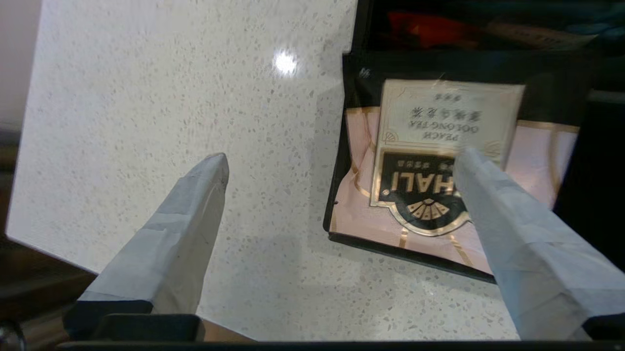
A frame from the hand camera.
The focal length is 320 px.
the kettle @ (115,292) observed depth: no kettle in this image
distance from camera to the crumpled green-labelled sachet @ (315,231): not found
depth of the spot at pixel (501,206): 9cm
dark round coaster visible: N
the tea sachet @ (440,165) depth value: 14cm
camera range to the spot at pixel (307,212): 24cm
